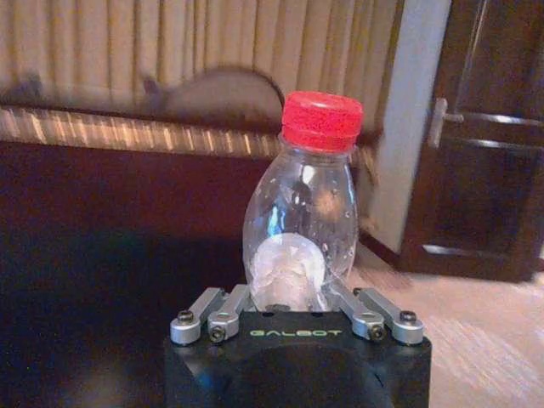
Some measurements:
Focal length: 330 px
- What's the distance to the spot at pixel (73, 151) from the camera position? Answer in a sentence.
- The depth is 0.36 meters.
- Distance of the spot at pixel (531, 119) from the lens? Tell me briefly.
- Around 1.74 meters.
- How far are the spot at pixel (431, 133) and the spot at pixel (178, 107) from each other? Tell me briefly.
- ~1.37 meters
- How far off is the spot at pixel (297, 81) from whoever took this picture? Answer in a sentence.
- The camera is 2.45 meters from the spot at pixel (297, 81).
